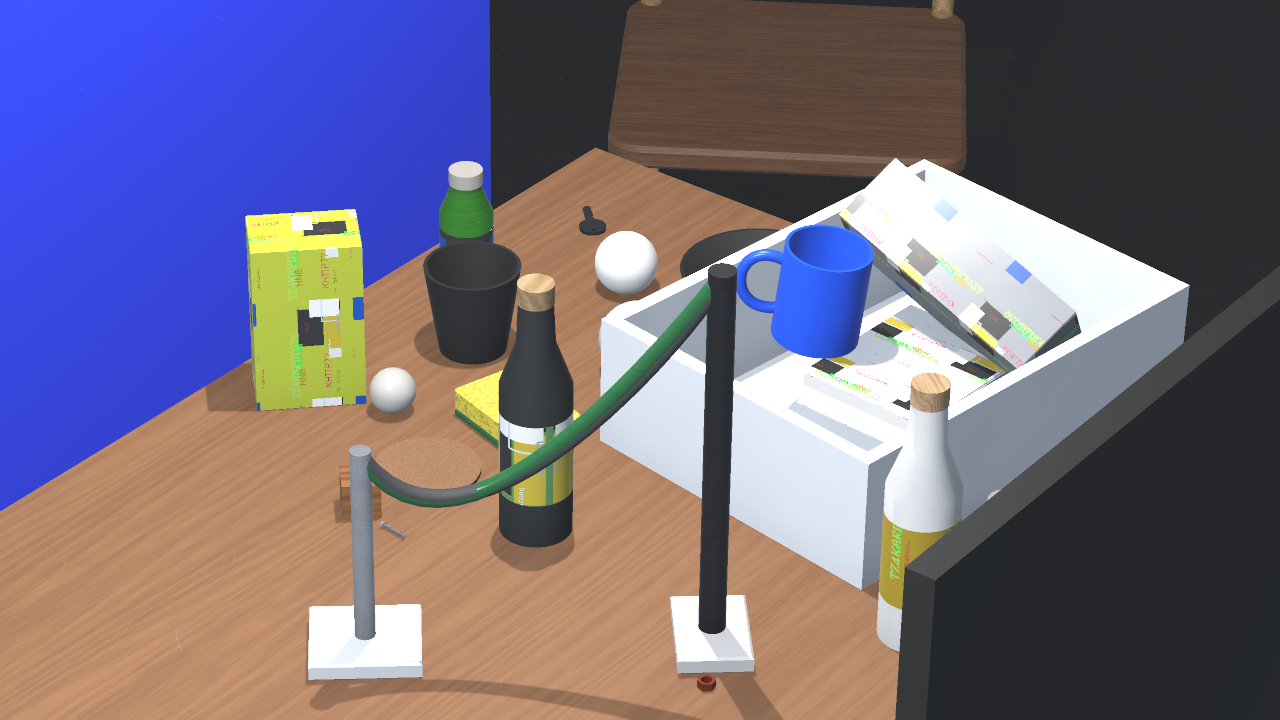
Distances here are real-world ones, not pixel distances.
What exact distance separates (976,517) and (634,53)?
2808 mm

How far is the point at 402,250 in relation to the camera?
3.716 meters

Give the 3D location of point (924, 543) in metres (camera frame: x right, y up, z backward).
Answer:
(0.217, -0.140, -2.929)

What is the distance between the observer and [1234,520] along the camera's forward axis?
2395mm

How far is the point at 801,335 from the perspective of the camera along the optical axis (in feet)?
10.443

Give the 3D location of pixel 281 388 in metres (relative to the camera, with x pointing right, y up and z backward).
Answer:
(-0.305, -0.024, -3.258)

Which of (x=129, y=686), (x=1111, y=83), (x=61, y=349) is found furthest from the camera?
(x=1111, y=83)

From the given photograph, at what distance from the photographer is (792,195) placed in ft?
18.101

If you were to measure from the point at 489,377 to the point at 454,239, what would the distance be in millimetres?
157

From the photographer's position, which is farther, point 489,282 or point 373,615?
point 489,282

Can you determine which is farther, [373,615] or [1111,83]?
[1111,83]

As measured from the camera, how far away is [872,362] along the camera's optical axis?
3198 mm

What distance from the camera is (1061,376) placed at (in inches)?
123.81

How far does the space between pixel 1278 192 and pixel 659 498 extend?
8.445 ft

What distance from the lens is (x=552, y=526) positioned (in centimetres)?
309.4

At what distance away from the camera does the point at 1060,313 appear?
10.425 feet

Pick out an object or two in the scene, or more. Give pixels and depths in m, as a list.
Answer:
- cup (472,299): 3.288 m

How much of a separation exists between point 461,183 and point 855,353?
0.390m
